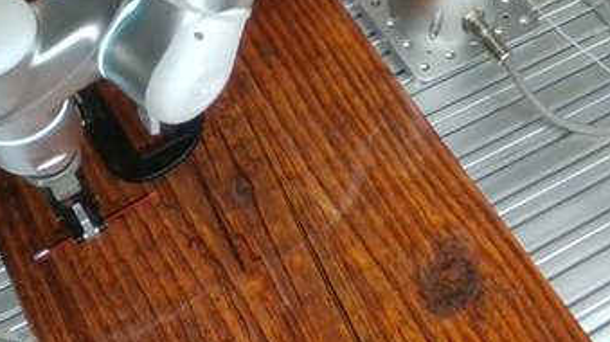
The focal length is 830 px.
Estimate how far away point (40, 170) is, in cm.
82.1
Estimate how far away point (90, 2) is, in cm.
70.9
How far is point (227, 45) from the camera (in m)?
0.711
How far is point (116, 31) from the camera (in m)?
0.712
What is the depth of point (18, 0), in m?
0.664
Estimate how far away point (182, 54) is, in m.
0.687
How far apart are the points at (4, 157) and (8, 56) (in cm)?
16.0
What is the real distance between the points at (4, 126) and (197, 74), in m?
0.184
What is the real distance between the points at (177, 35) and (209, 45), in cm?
2.8
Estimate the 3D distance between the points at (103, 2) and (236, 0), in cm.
11.8
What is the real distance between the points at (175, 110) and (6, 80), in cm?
14.2
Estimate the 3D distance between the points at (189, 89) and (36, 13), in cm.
14.0
